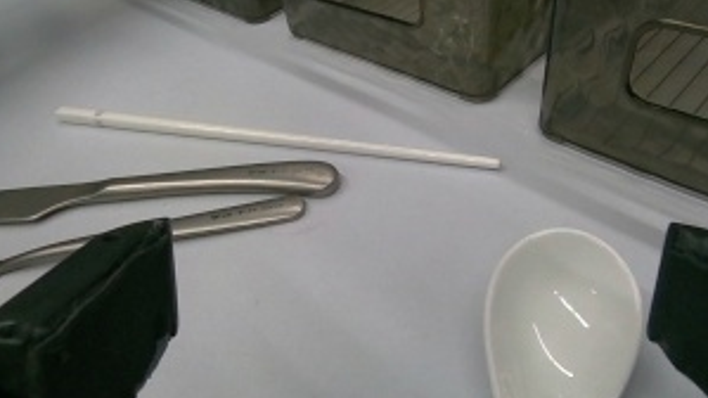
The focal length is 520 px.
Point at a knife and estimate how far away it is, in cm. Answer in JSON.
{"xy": [112, 193], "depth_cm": 23.2}
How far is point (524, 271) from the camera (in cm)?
15.6
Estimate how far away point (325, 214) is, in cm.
20.8
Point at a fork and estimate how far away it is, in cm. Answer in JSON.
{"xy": [3, 264], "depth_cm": 21.1}
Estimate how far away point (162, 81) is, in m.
0.309
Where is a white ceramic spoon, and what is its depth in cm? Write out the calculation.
Pixel: (562, 330)
Edges: (486, 355), (635, 355)
Size in pixels = 635 - 486 = 149 px
True size: about 3.8 cm
Distance from the camera = focal length * true size / size in pixels = 520 * 3.8 / 149 = 13.3 cm
